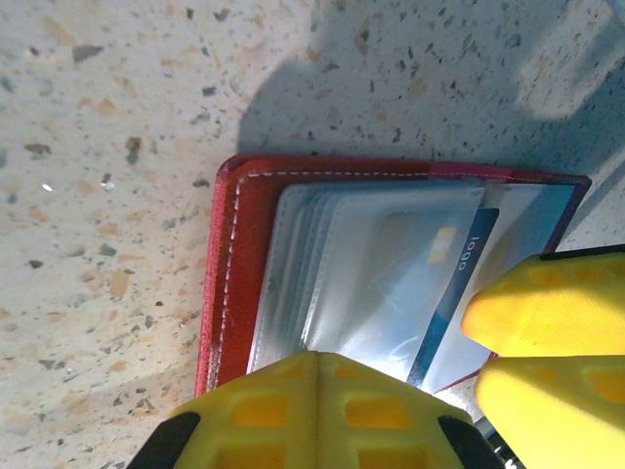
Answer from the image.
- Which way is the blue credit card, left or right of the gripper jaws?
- right
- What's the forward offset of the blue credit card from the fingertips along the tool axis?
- approximately 1.6 inches
